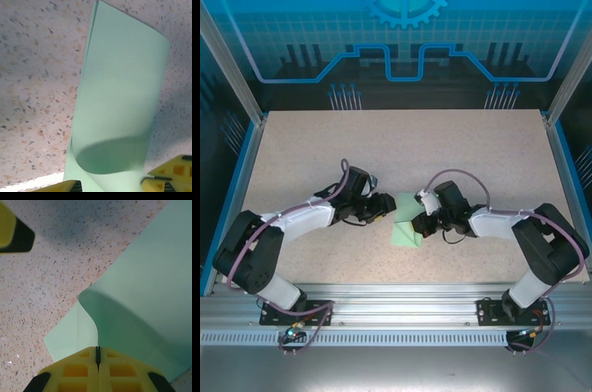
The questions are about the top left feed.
Looking through the camera, the sheet at 120,88 is about 17.4 cm away.
Compared with the fingertips, the sheet at 120,88 sits off to the side by 0.3 cm left.
The tool-frame vertical offset from the gripper line to the sheet at 120,88 comes out to 1.7 cm up.
